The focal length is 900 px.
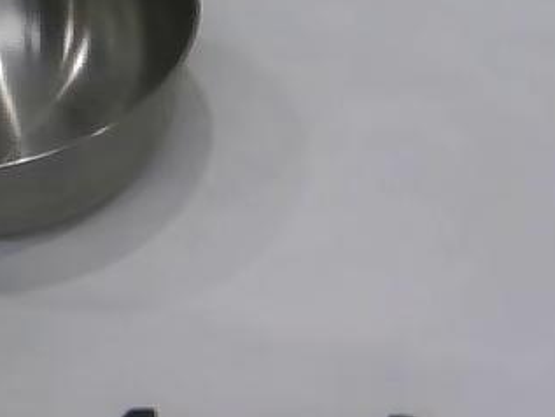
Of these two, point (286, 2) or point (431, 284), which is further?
point (286, 2)

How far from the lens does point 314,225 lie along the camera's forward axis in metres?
0.439

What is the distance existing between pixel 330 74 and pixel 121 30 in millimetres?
119

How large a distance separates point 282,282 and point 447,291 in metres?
0.076

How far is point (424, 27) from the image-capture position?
54.8cm

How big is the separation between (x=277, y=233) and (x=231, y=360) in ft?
0.246

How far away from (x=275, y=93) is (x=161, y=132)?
9.8 cm

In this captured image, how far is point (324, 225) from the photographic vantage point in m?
0.439

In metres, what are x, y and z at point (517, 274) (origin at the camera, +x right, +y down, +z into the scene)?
(0.111, 0.031, 0.416)

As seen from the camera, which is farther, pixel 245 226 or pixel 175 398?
pixel 245 226

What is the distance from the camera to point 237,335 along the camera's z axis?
0.395m

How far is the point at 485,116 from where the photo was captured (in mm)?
491

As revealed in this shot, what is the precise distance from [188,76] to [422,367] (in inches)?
8.99

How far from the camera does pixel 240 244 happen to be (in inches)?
16.97

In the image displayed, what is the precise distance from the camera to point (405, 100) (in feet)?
1.644

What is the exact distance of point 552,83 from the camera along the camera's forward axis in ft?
1.672

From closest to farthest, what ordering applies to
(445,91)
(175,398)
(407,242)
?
(175,398)
(407,242)
(445,91)

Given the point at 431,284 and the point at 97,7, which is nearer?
the point at 431,284

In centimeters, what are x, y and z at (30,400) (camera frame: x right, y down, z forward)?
(-10.3, 8.0, 37.4)

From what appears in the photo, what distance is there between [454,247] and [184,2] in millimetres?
180

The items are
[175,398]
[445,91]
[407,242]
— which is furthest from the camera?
[445,91]

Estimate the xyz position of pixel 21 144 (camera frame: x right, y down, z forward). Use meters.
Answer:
(-0.135, -0.034, 0.477)

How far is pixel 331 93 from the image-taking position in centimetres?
50.7
